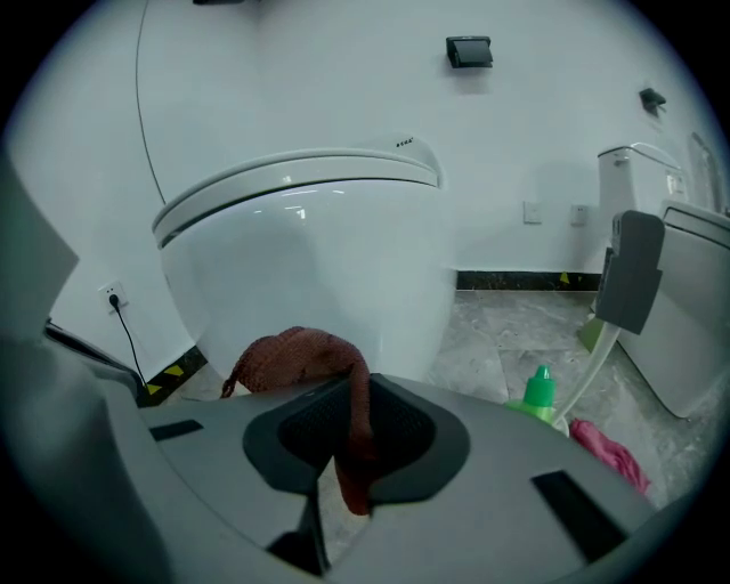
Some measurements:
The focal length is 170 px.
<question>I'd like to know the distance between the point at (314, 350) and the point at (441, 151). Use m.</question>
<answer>0.816 m.</answer>
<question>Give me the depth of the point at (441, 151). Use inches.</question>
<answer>21.4 in.</answer>
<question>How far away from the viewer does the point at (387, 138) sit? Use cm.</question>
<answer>38.0 cm.</answer>
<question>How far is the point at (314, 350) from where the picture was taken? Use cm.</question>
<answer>10.0 cm.</answer>
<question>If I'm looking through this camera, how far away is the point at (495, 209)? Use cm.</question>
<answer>56.0 cm.</answer>
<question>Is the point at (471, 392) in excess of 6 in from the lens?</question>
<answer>Yes.</answer>
